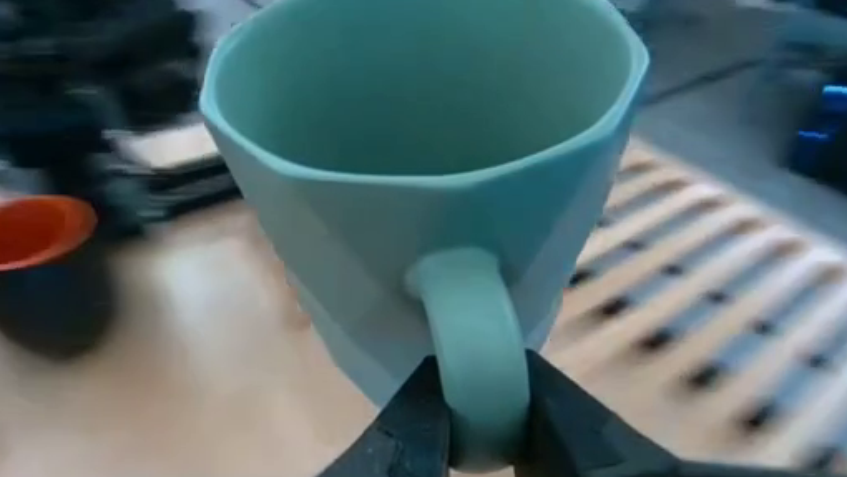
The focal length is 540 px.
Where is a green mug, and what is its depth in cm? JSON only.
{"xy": [419, 113], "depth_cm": 15.3}
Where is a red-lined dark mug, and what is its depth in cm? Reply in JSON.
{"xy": [12, 268], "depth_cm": 36.5}
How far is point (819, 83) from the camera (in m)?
2.254
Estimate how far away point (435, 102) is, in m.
0.151
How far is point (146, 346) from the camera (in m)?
0.459
